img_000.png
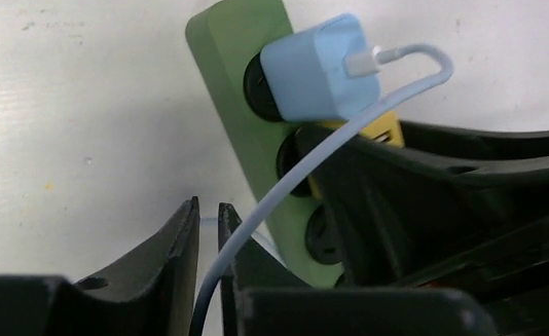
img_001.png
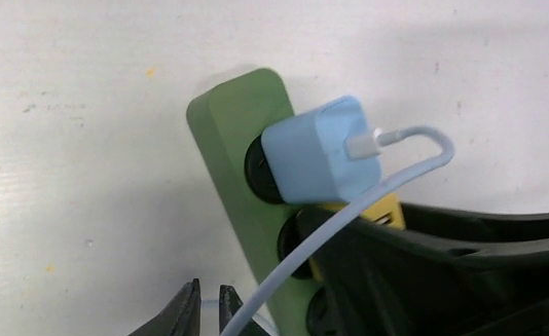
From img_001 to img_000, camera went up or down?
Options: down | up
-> down
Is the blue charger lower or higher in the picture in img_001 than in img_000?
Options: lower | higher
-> lower
